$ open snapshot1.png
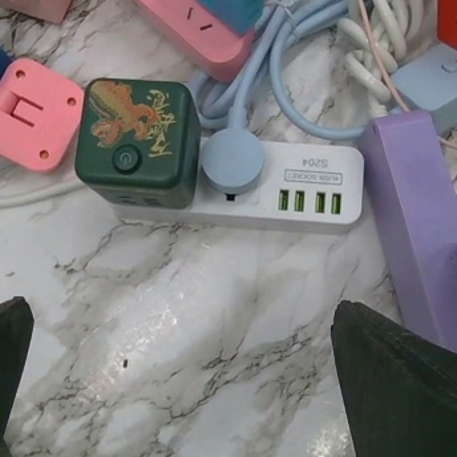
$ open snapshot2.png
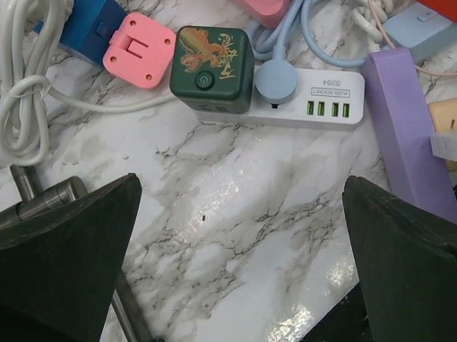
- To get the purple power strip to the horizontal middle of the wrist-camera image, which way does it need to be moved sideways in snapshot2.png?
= left
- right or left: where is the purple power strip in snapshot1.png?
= right
